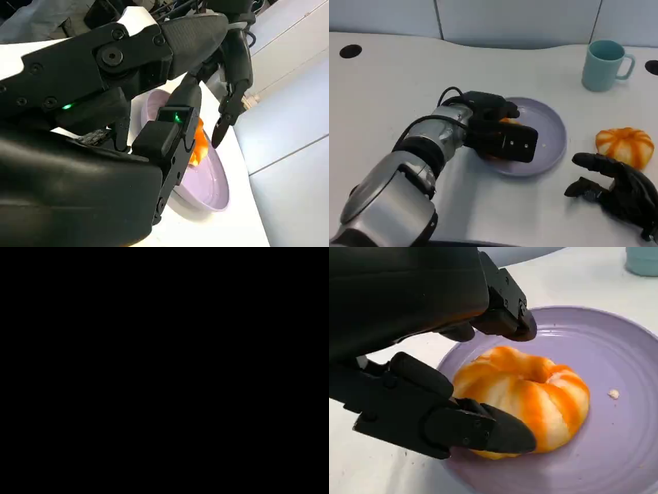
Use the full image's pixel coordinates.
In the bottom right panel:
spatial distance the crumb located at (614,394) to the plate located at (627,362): 3.4 centimetres
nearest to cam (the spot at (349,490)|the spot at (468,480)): the spot at (468,480)
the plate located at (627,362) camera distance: 19.7 centimetres
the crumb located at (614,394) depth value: 18.6 centimetres
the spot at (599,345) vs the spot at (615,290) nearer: the spot at (599,345)
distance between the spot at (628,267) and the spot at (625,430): 25.2 centimetres
